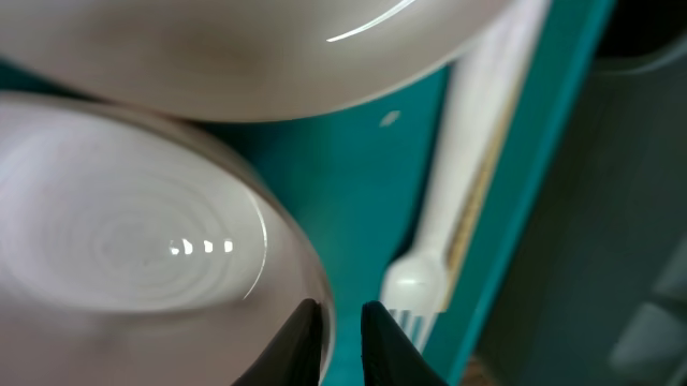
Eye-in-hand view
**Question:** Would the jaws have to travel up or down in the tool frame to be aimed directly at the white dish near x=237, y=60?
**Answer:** Up

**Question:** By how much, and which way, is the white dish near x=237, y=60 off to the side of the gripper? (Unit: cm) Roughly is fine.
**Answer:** Left by 3cm

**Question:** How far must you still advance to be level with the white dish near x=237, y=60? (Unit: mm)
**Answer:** Approx. 40mm

